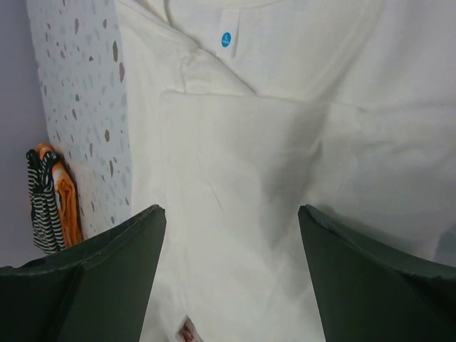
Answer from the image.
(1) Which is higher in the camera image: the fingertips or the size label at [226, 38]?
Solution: the size label at [226, 38]
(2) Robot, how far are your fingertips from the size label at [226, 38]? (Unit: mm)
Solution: 108 millimetres
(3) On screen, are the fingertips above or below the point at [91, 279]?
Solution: above
